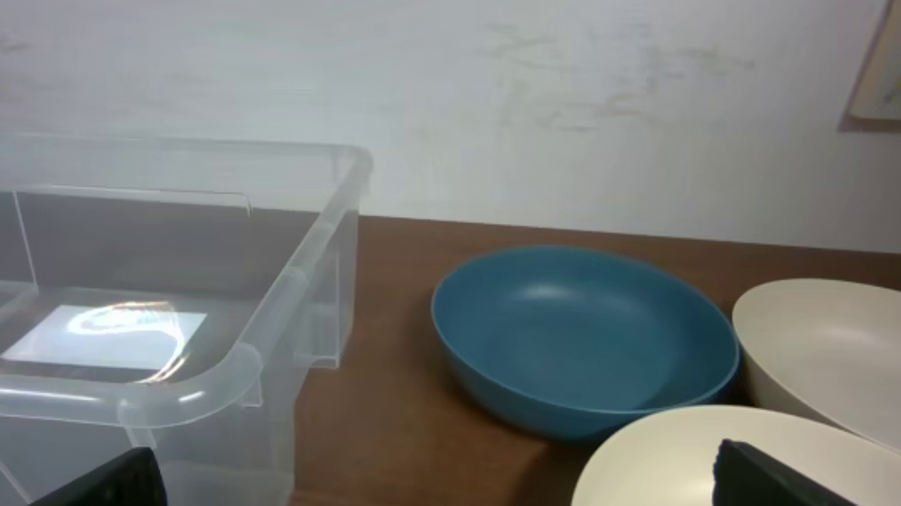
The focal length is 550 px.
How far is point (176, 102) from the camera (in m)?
0.60
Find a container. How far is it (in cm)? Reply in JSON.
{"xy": [124, 270], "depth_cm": 45.6}
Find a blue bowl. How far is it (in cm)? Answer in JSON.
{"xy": [589, 344], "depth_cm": 41.5}
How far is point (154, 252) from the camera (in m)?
0.44
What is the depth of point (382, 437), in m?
0.33
